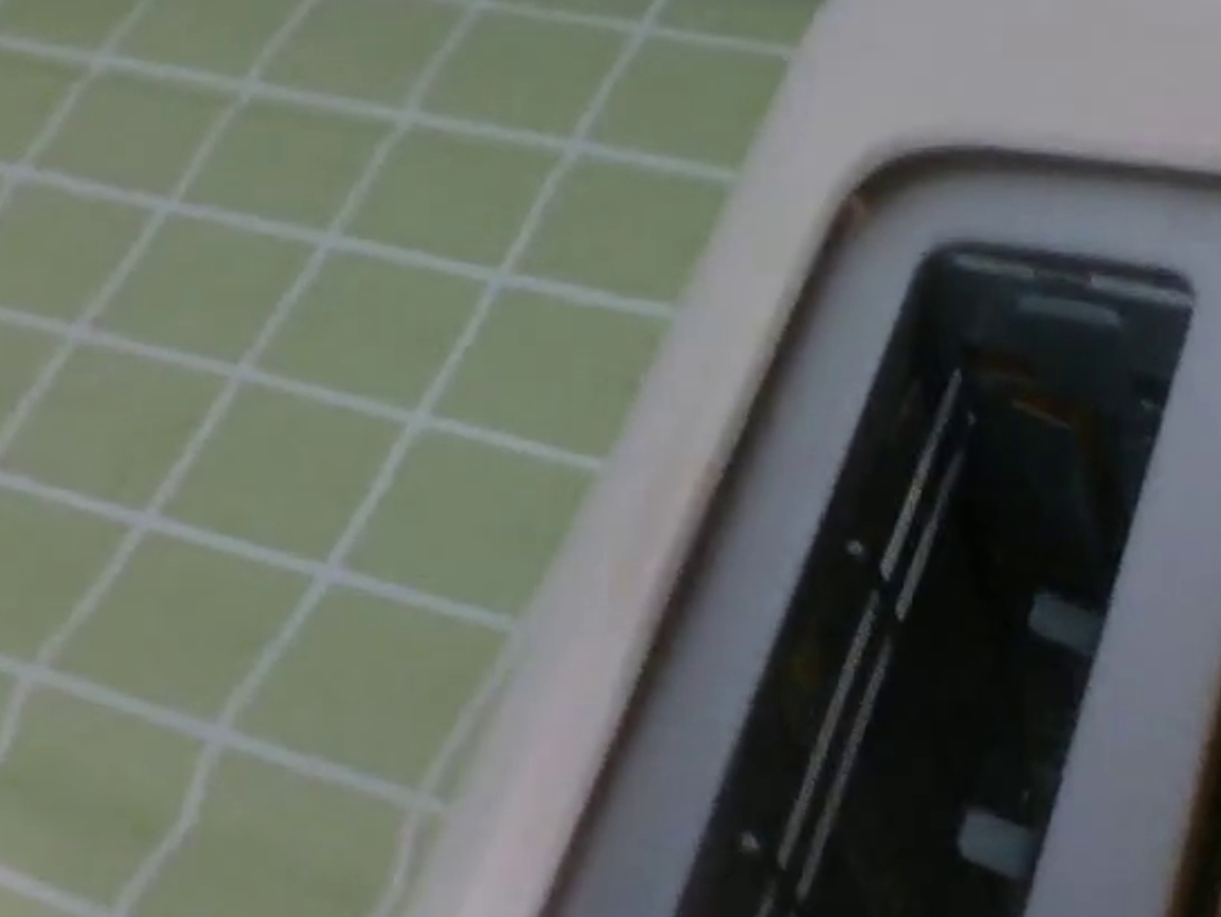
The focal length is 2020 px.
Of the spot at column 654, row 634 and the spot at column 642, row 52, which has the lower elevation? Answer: the spot at column 642, row 52
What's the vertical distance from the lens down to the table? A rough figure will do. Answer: ~33 cm
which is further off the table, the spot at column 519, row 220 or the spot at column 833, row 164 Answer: the spot at column 833, row 164
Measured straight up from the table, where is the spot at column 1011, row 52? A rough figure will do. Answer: ~17 cm
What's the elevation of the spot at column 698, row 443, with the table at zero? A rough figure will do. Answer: ~17 cm
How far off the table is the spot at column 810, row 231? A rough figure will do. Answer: ~17 cm
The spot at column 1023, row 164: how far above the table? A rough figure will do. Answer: ~17 cm
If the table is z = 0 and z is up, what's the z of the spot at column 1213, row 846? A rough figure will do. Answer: ~16 cm
